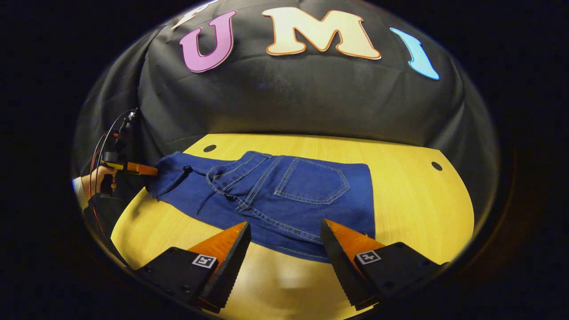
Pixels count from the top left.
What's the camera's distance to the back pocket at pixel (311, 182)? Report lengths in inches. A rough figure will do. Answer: 10
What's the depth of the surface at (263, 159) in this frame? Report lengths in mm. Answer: 305
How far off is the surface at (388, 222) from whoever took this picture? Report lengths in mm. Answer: 193
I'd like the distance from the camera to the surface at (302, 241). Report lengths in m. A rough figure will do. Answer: 0.18
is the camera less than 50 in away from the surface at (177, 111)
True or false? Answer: True.
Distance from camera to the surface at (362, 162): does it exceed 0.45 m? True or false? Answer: False.
